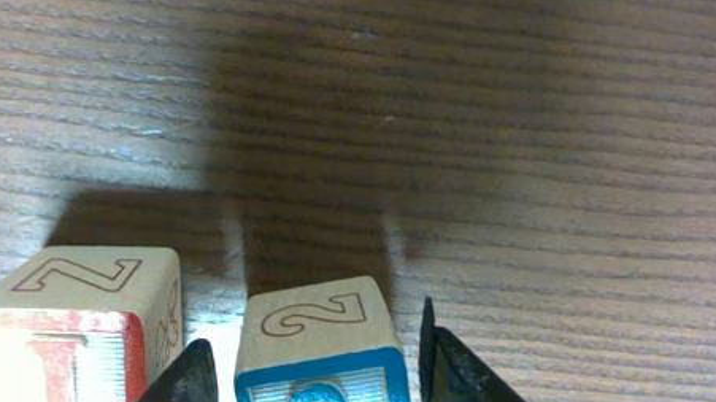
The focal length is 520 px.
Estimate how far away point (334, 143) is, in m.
0.109
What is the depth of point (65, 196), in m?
0.109
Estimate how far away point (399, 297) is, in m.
0.117
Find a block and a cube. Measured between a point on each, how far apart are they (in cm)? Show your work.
Block: at (323, 388), depth ~ 8.7 cm
Cube: at (72, 331), depth ~ 8.3 cm
Gap across the image ~ 4.2 cm
Depth gap = 8.7 - 8.3 = 0.4 cm
Distance = sqrt(gap across the image**2 + depth gap**2) = sqrt(4.2**2 + 0.4**2) = 4.2 cm
